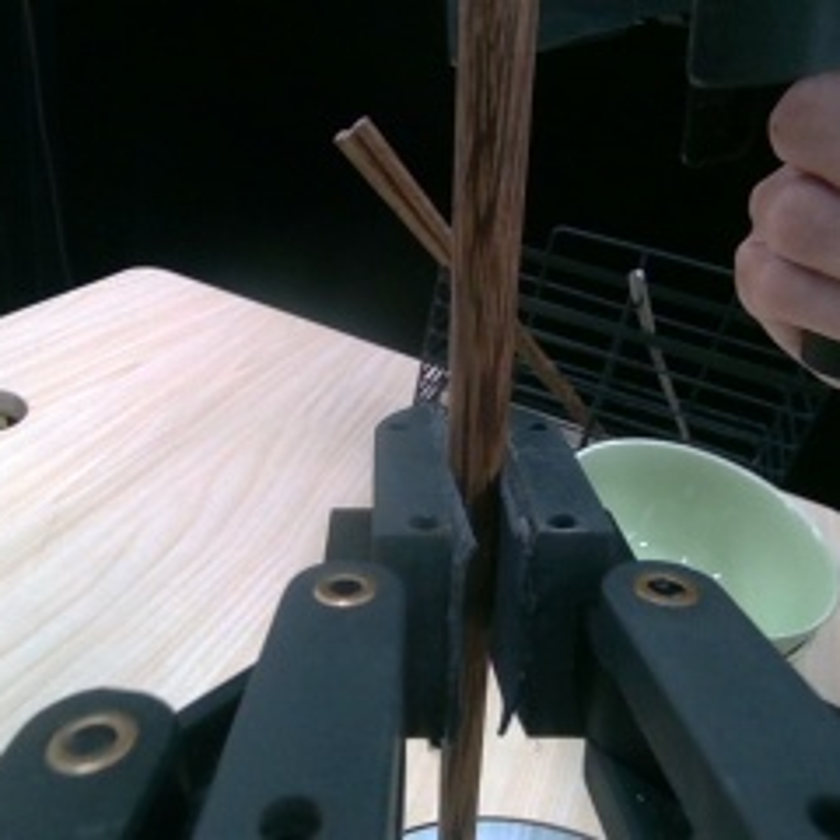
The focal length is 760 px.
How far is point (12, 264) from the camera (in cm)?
148.4
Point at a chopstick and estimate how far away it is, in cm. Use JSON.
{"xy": [365, 148], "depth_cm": 35.3}
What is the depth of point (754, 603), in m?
0.34
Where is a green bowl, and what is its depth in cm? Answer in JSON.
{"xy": [705, 516], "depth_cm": 36.9}
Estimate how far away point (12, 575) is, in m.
0.34
